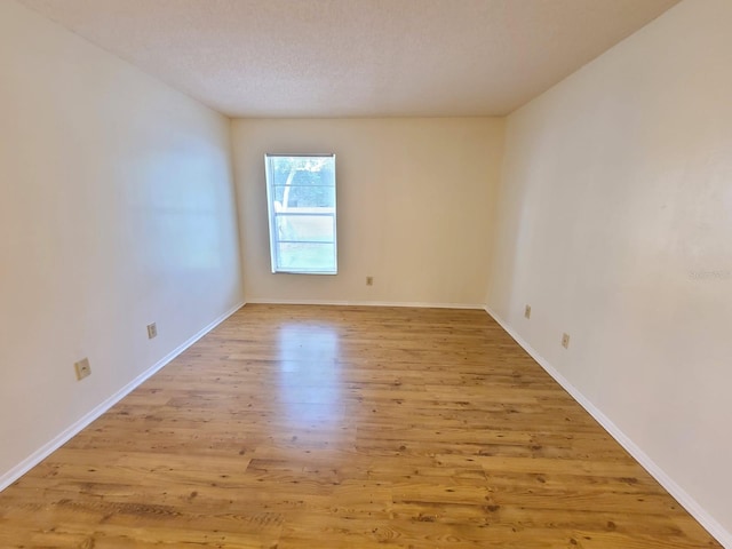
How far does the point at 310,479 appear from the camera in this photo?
1.59m

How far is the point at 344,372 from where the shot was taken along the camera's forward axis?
2.59m

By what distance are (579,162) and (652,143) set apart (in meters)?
0.63

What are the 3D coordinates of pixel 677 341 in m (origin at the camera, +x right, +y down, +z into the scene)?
(1.48, 0.32, 1.54)

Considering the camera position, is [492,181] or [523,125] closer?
[523,125]

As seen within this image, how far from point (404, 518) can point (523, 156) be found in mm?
3212

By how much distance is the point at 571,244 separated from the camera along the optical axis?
240 cm

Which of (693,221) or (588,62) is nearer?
(693,221)

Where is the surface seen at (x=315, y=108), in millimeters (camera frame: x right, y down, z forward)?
(-522, -1706, 3318)

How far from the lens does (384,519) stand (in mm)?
1394

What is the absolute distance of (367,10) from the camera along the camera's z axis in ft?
5.27

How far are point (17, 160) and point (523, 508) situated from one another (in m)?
2.86

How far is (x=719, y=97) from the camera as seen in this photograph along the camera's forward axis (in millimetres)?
1367

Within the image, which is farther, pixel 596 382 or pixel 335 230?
pixel 335 230

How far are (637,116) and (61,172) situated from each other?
3.19m

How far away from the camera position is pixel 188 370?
261cm

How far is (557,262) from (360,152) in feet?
7.91

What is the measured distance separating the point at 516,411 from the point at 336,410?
119 centimetres

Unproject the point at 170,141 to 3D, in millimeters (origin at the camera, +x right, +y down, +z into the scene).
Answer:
(-1625, -1111, 2697)

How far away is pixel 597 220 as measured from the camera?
212cm

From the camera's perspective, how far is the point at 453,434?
1924 millimetres

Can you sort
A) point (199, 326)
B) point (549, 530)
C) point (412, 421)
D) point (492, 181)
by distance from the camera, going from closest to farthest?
point (549, 530) < point (412, 421) < point (199, 326) < point (492, 181)

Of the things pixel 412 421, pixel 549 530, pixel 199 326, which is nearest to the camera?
pixel 549 530
